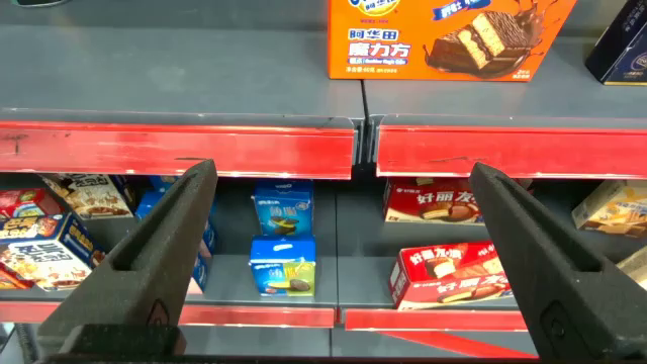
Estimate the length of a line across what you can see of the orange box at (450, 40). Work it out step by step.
Real size ≈ 17.0 cm
Edge pixels: (329, 40), (552, 40)
Size in the image = 552 − 329 = 223 px
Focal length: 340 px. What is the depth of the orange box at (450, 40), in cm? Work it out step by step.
Distance = focal length × real size ÷ size in the image = 340 × 17.0 ÷ 223 = 25.9 cm
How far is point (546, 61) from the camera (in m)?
0.307
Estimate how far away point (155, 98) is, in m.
0.265
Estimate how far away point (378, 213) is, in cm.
68.4
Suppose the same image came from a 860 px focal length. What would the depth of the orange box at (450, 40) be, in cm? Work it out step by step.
Distance = focal length × real size ÷ size in the image = 860 × 17.0 ÷ 223 = 65.6 cm
